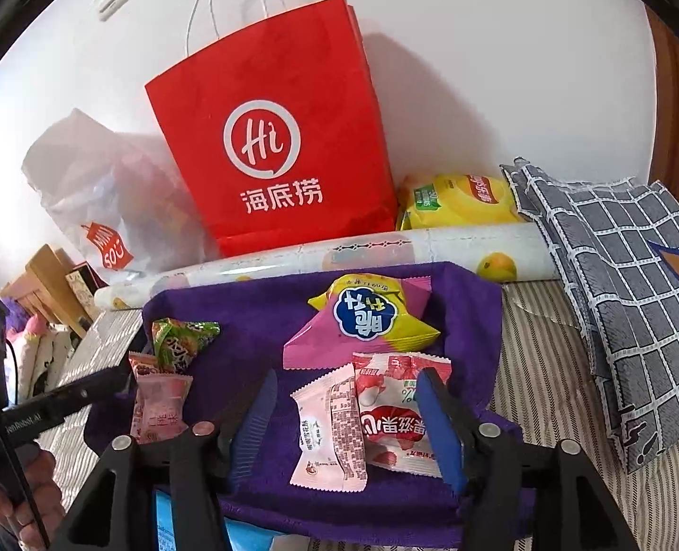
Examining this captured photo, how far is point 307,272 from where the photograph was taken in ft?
0.883

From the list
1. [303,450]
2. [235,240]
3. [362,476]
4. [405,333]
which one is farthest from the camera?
[235,240]

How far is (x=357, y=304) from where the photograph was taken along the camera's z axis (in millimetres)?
180

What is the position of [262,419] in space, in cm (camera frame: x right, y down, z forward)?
(-2.6, 4.7, 8.6)

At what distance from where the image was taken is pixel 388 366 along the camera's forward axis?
0.519 ft

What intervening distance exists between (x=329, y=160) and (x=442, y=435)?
0.802 ft

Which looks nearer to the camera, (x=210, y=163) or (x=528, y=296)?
(x=528, y=296)

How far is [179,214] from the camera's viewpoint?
0.348 meters

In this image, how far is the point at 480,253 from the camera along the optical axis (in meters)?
0.238

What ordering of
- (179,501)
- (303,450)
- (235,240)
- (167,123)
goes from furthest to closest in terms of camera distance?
(235,240), (167,123), (303,450), (179,501)

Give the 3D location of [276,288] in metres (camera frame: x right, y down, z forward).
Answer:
(-0.061, 0.012, 0.276)

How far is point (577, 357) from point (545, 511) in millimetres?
192

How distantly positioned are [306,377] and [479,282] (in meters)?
0.159

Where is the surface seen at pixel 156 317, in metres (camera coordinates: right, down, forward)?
(-0.212, 0.044, 0.288)

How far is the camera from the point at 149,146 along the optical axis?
0.334m

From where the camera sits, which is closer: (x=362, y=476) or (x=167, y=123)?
(x=362, y=476)

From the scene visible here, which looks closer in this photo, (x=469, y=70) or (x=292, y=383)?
(x=292, y=383)

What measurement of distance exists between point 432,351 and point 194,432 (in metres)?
0.168

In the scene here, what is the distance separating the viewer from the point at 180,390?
0.674 ft

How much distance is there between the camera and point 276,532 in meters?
0.098

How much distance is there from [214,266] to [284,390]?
6.50 inches

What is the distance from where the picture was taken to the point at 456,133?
1.043 ft

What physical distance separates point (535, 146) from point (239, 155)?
0.365 metres
